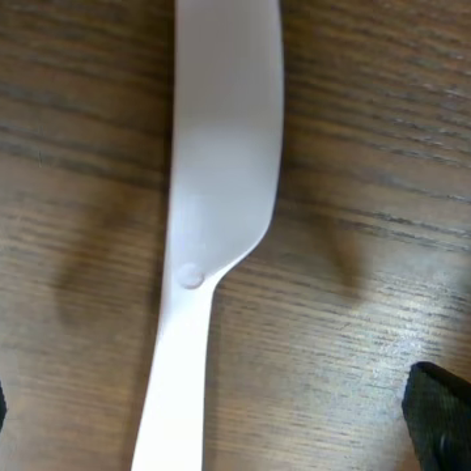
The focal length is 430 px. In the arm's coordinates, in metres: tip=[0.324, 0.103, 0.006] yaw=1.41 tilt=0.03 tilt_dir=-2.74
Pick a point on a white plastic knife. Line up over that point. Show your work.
White plastic knife: at (229, 60)
Spot straight below the gripper: (204, 342)
Error right in the image ≈ 0.004 m
Error up in the image ≈ 0.068 m
Image right, in the arm's axes = (cos(yaw), sin(yaw)) = (cos(1.41), sin(1.41)) = (0.160, 0.987)
Image up, in the arm's axes = (-sin(yaw), cos(yaw)) = (-0.987, 0.160)
Move = error right × image right + error up × image up = 0.004 × (0.160, 0.987) + 0.068 × (-0.987, 0.160) = (-0.066, 0.015) m
Target = tip + move = (0.324, 0.103) + (-0.066, 0.015) = (0.258, 0.118) m
Distance to move = √((-0.066)² + 0.015²) = 0.068 m
Lined up before the move (within 0.02 m)? 0.068 ≥ 0.02, so no
